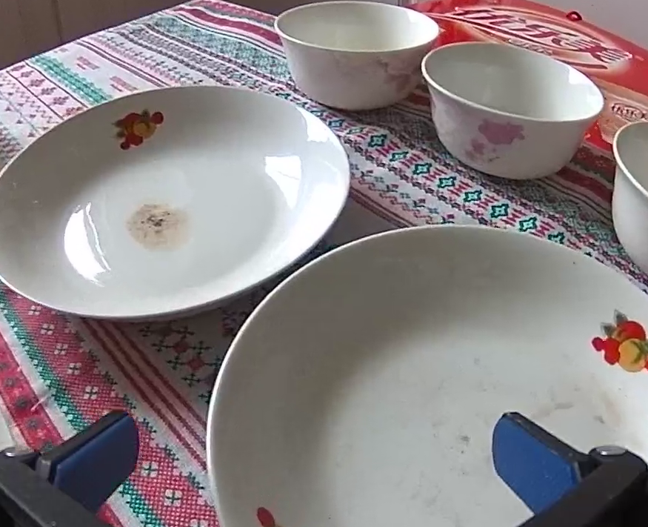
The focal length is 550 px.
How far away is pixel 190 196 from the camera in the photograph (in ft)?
0.937

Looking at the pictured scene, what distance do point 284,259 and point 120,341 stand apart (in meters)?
0.077

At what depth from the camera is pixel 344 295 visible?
0.209 meters

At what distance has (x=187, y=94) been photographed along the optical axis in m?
0.316

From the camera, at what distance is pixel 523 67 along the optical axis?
1.090 feet

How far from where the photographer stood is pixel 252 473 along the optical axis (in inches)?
6.12

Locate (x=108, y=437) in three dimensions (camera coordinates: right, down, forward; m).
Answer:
(-0.050, 0.040, 0.117)

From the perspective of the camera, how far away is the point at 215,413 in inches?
6.28

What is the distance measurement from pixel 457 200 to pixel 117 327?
18.6cm

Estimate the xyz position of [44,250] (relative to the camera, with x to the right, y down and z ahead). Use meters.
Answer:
(-0.136, -0.008, 0.244)

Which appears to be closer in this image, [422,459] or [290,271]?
[422,459]

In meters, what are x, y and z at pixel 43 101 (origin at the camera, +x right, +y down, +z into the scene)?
(-0.222, -0.131, 0.386)

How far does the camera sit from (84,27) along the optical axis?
0.991m

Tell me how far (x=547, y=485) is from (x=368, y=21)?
36.3 centimetres

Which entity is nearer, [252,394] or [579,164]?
[252,394]

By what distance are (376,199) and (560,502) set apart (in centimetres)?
22.8

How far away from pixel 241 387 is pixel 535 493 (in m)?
0.097

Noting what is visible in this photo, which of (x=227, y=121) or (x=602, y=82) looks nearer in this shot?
(x=227, y=121)

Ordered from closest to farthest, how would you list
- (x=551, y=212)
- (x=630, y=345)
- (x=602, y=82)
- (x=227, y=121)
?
(x=630, y=345), (x=551, y=212), (x=227, y=121), (x=602, y=82)

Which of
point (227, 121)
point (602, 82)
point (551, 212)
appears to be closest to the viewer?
point (551, 212)

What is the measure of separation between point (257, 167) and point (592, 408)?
208 mm

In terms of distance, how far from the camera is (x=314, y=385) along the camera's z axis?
0.629ft

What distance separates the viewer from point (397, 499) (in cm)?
16.9
